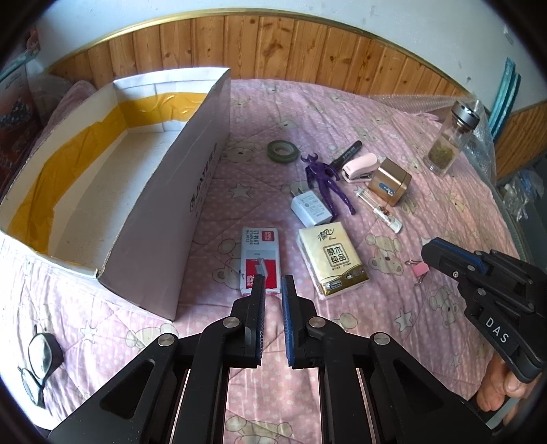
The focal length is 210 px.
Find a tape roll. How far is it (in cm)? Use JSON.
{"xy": [282, 151], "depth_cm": 31.3}
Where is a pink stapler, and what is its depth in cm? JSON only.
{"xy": [358, 170], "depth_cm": 27.8}
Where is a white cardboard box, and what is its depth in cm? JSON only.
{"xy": [107, 199], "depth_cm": 23.4}
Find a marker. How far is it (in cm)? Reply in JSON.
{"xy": [337, 164], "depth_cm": 30.3}
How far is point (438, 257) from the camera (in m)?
0.12
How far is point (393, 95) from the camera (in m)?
0.52
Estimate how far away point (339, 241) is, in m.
0.21
